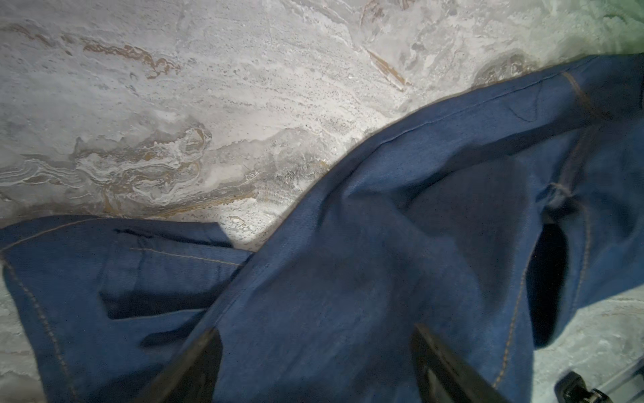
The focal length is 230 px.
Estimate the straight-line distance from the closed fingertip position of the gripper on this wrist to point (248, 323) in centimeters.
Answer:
9.7

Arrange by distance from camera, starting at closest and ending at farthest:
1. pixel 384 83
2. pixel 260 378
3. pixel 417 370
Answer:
pixel 417 370
pixel 260 378
pixel 384 83

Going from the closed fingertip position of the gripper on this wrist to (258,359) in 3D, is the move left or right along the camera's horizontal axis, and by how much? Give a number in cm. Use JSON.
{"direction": "left", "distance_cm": 4.3}

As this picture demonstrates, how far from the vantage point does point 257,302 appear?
0.175 m

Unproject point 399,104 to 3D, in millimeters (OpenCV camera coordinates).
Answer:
(84, -95, 227)

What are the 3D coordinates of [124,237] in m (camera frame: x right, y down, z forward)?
(-0.150, 0.023, 0.177)

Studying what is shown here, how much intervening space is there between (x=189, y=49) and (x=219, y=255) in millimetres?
165

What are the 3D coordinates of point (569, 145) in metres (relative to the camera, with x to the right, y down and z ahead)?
(0.245, -0.055, 0.218)

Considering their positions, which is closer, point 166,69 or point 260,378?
point 260,378

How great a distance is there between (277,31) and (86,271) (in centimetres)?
24.0

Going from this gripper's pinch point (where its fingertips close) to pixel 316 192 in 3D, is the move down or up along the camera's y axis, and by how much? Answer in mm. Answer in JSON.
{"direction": "up", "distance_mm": 62}

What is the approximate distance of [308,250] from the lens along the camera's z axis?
0.186 metres

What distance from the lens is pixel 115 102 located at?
18.3 centimetres

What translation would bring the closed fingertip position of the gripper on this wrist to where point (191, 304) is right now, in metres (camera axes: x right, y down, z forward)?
(-0.101, 0.024, 0.087)

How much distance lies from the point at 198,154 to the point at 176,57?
78 mm

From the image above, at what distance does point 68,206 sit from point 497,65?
42.4 centimetres

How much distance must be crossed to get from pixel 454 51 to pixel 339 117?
143 mm

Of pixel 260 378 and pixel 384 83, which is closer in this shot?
pixel 260 378

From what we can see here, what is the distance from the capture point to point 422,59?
0.229m

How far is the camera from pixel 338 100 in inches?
8.49

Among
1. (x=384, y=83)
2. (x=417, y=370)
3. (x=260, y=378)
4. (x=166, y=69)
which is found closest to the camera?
(x=417, y=370)

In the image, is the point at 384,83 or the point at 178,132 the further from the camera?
the point at 384,83

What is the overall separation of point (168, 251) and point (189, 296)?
0.127 ft

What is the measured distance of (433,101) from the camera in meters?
0.233

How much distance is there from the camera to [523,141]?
0.242 m

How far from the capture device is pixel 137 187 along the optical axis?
18.8 cm

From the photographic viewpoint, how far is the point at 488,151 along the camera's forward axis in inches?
9.21
